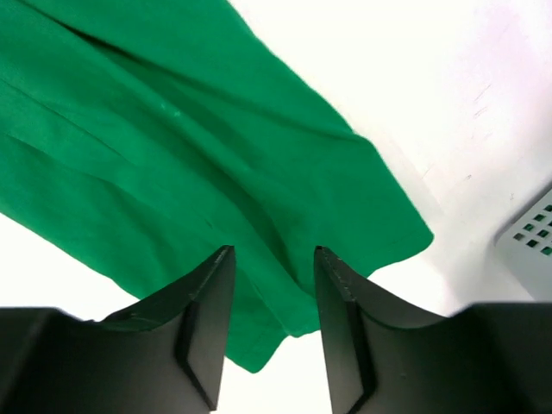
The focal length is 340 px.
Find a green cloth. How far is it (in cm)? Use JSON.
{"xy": [161, 141], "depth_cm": 17.7}
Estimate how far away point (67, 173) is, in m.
0.182
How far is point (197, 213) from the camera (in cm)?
19.5
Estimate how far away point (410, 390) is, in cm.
4.7
